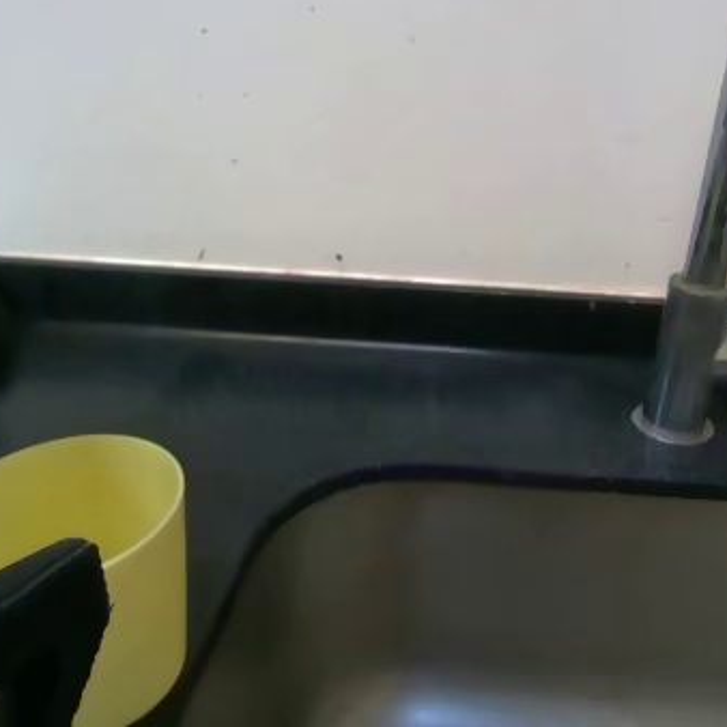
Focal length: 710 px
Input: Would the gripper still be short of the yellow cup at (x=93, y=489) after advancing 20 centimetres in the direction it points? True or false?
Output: False
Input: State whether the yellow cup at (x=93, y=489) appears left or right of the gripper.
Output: Left
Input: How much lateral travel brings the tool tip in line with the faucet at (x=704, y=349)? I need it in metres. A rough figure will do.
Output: Right: 0.14 metres
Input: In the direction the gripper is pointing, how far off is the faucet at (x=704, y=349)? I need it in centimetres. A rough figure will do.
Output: 28 centimetres
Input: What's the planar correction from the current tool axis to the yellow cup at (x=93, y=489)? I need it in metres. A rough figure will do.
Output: Left: 0.14 metres, down: 0.10 metres
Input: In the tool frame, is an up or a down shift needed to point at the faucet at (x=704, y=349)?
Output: Down
